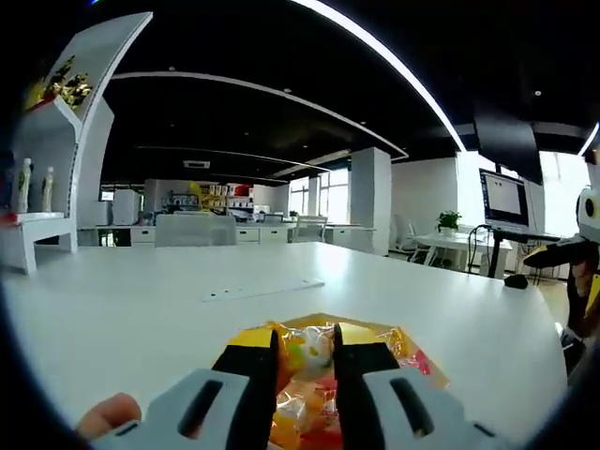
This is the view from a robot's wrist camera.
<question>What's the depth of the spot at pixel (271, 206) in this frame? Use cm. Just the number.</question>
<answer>617.7</answer>
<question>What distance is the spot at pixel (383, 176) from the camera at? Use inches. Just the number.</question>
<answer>160.0</answer>
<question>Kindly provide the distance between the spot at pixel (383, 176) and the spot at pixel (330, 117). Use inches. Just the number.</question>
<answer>70.7</answer>
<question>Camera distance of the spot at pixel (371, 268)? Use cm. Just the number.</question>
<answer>63.1</answer>
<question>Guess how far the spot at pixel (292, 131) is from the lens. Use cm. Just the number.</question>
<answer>377.0</answer>
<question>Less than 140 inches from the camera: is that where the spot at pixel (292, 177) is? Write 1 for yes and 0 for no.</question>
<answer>0</answer>
